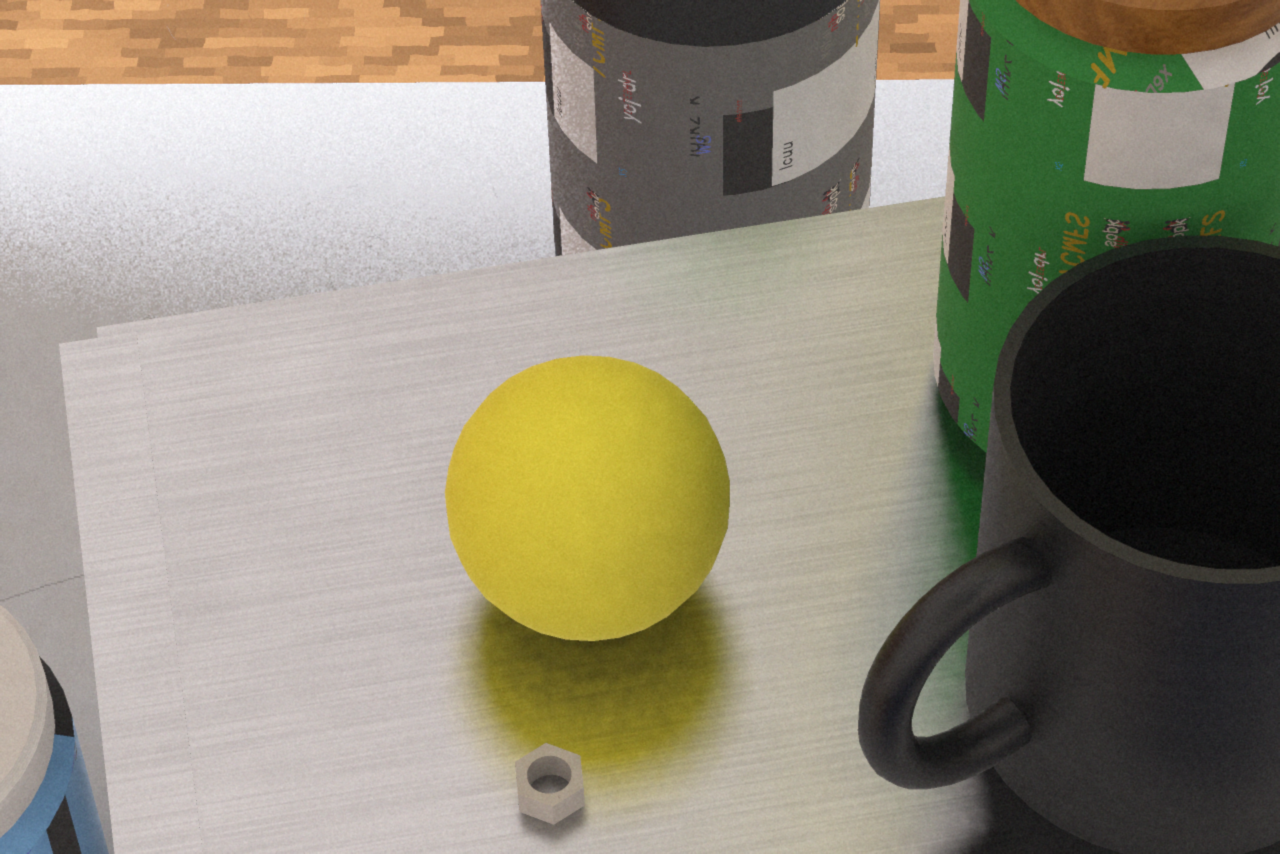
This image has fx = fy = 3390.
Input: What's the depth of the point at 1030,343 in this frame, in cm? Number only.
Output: 62.3
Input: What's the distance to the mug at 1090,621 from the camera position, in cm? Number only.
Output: 60.3
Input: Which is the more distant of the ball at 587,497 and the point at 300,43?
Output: point at 300,43
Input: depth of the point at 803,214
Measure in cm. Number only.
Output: 89.0
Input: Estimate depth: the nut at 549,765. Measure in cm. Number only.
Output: 66.4
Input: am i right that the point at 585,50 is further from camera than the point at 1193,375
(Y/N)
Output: Y
